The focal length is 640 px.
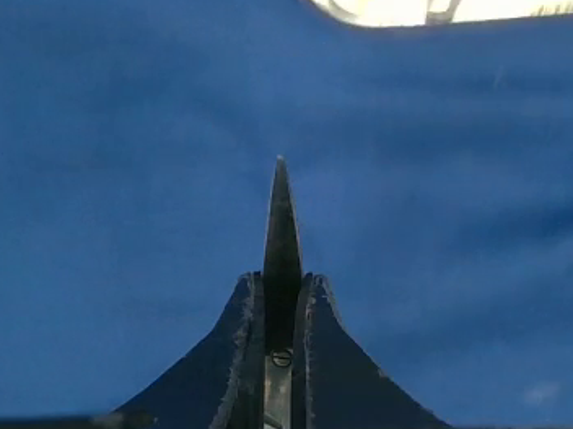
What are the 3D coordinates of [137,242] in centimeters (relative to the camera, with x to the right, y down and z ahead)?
(-5.6, 1.0, 24.4)

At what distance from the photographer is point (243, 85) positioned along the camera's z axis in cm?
22.8

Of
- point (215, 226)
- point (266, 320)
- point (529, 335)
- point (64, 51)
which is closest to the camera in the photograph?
point (266, 320)

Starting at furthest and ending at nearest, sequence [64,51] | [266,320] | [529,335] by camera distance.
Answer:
[529,335], [64,51], [266,320]

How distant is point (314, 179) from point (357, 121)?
0.027 m

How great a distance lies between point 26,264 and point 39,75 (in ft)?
0.233

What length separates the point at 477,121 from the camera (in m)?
0.236

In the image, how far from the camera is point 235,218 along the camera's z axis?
0.243 meters

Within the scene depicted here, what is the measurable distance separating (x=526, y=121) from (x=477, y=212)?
0.131 feet

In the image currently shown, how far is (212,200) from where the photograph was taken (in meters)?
0.241

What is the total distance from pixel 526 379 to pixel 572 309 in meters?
0.040

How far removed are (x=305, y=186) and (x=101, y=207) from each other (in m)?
0.076

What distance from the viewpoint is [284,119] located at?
0.232 meters

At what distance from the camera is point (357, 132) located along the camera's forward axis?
23.5cm

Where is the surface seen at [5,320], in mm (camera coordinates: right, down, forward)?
(-107, 40, 251)

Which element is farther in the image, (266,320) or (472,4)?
(472,4)

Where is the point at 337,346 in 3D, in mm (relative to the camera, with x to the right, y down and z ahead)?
(8, 21, 101)

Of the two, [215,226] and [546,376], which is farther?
[546,376]

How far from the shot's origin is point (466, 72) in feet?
0.755

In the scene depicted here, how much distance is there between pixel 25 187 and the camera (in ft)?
0.774

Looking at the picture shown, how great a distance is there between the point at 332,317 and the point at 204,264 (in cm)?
13.7

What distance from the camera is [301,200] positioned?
243 mm

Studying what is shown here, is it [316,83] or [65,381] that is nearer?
[316,83]
